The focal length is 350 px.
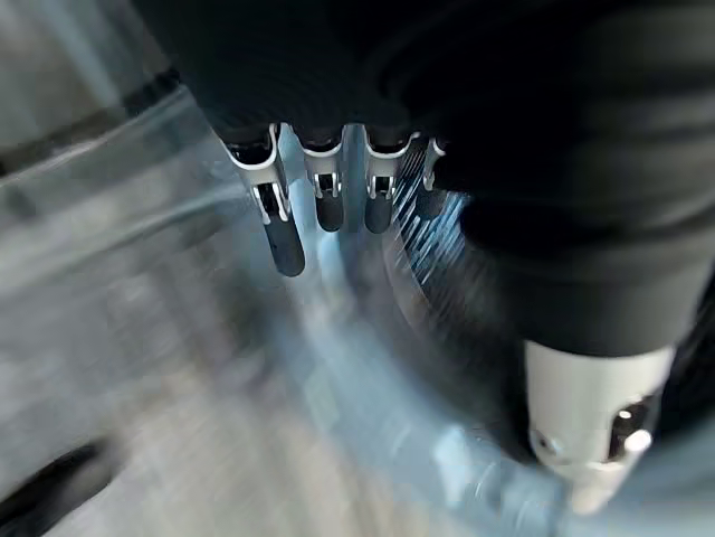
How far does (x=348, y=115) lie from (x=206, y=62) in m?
0.03

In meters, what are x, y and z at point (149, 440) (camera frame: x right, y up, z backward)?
(-0.315, -0.220, -0.505)

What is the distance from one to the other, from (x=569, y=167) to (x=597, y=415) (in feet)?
0.21

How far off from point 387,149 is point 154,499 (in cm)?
60.8

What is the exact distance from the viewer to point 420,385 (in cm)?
32.5

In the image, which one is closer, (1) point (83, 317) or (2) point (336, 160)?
(2) point (336, 160)

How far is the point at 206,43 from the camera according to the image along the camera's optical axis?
0.190 feet

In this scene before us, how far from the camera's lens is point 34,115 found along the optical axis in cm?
43.1

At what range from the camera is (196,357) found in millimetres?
538

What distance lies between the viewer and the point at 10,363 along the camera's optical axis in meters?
0.42

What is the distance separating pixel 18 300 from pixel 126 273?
11.8 cm

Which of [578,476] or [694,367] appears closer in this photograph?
[578,476]

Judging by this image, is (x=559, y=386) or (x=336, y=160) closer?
(x=559, y=386)

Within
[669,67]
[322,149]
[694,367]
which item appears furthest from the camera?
[694,367]

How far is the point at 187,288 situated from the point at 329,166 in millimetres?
452

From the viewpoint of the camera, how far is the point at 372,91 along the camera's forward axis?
6.4 centimetres

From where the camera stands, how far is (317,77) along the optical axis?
6.2 centimetres

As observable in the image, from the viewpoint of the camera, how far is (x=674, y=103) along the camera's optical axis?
3.9 cm

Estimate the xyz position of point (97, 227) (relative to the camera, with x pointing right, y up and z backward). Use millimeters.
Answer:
(-361, 81, -469)

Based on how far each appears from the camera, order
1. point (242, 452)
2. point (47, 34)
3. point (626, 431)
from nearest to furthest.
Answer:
point (626, 431), point (47, 34), point (242, 452)

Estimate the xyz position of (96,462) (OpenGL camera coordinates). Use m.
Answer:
(-0.363, -0.234, -0.467)

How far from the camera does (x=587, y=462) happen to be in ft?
0.38

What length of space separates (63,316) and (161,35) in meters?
0.53
